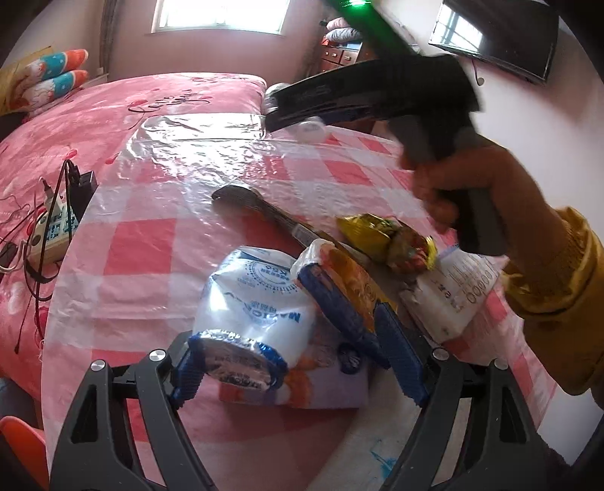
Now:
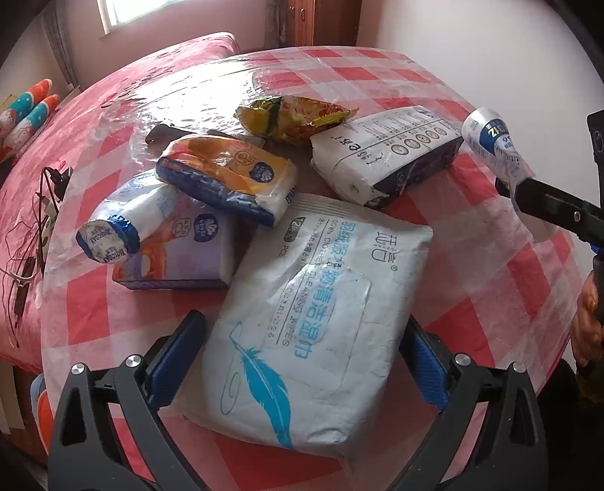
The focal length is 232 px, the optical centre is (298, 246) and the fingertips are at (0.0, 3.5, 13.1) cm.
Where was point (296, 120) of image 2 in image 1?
[404, 250]
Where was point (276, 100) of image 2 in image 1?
[395, 227]
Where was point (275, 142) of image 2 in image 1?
[375, 263]
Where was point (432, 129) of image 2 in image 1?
[484, 273]
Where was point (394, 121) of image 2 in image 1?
[462, 264]
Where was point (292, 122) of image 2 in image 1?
[401, 253]
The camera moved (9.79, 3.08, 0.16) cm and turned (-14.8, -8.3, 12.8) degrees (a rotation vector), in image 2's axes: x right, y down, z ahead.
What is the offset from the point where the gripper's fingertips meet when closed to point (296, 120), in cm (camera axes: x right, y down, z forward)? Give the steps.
Match in image 1: (404, 250)
Lens distortion: large, but it mostly cancels out here
Corrected for the turn = (404, 250) rotated by (14.8, 8.3, -12.8) degrees = (445, 156)
Shift in x = 445 − 296 = 149 px
Pixels from centre = 445 − 298 = 147 px
Depth = (focal length × move right − pixels from centre × move ahead) / shift = (232 × 9.79 − 147 × 0.16) / 149 = (2271.28 − 23.52) / 149 = 2247.76 / 149 = 15.1 cm
Right of the camera ≈ -0.1 cm
Down from the camera ≈ -9.2 cm
Offset = (right, down, depth) − fingertips = (-0.1, -9.2, 15.1) − (0.0, 3.5, 13.1) = (-0.1, -12.7, 2.0) cm
Would closing now pinch that exact spot? no
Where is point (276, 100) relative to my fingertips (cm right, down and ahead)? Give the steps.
Match in image 1: (395, 227)
Lens distortion: large, but it mostly cancels out here
Corrected for the turn = (395, 227) rotated by (14.8, 8.3, -12.8) degrees = (431, 131)
Shift in x = 431 − 276 = 155 px
Pixels from centre = 431 − 298 = 133 px
Depth = (focal length × move right − pixels from centre × move ahead) / shift = (232 × 9.79 − 133 × 0.16) / 155 = (2271.28 − 21.28) / 155 = 2250 / 155 = 14.5 cm
Right of the camera ≈ -1.6 cm
Down from the camera ≈ -10.7 cm
Offset = (right, down, depth) − fingertips = (-1.6, -10.7, 14.5) − (0.0, 3.5, 13.1) = (-1.6, -14.2, 1.4) cm
Would closing now pinch that exact spot? no
